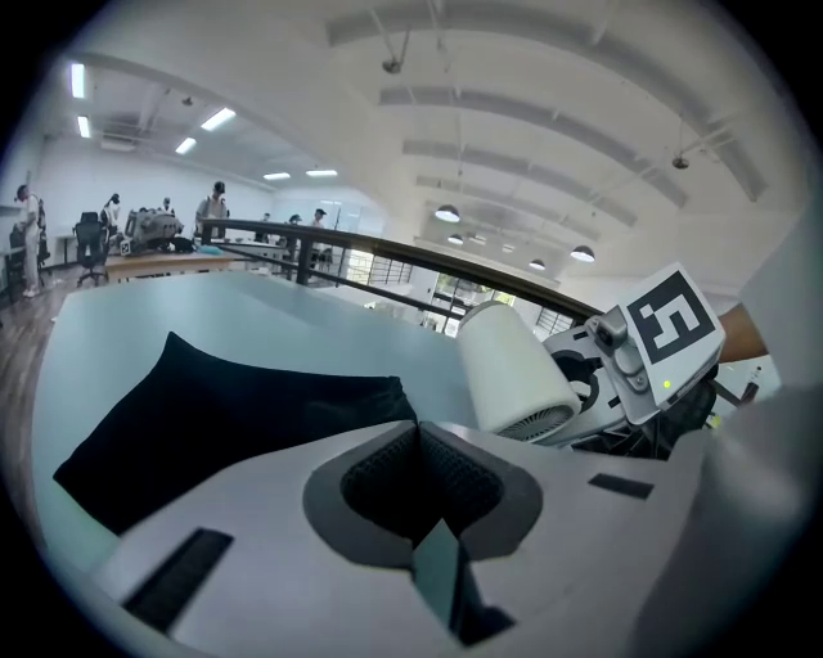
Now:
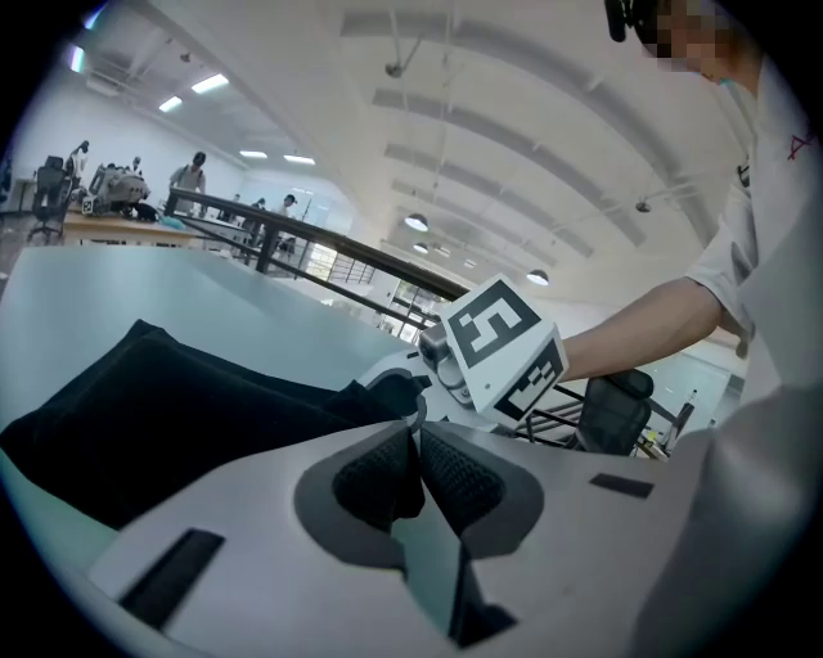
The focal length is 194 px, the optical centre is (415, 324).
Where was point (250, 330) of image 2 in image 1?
[293, 343]
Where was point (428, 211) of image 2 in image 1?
[457, 201]
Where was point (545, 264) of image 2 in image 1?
[588, 238]
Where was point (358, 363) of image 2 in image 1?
[402, 360]
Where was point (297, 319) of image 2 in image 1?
[341, 326]
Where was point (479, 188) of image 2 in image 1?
[505, 168]
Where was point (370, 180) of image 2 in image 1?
[394, 180]
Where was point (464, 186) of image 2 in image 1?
[490, 169]
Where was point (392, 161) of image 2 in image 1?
[412, 157]
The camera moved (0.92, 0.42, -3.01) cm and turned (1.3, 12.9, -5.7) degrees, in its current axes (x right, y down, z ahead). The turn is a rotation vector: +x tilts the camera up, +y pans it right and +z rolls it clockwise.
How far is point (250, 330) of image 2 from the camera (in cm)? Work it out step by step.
Match in image 1: (293, 343)
Lens distortion: too large to triangulate
Depth by eye ≈ 31.8 cm
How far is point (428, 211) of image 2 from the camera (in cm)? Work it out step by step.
Match in image 1: (457, 201)
Lens distortion: too large to triangulate
Depth by eye ≈ 569.4 cm
